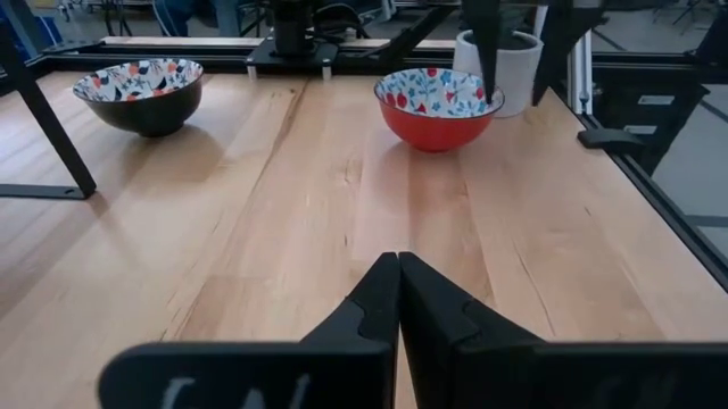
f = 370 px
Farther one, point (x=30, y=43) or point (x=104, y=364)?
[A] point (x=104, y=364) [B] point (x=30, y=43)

B

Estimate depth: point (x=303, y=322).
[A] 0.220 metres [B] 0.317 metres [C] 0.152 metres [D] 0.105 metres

A

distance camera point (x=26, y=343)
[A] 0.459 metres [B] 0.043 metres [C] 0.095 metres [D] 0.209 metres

D

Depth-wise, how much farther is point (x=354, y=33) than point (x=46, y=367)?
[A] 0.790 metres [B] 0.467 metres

B

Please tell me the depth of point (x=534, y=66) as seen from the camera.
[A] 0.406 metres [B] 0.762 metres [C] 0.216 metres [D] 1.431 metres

A

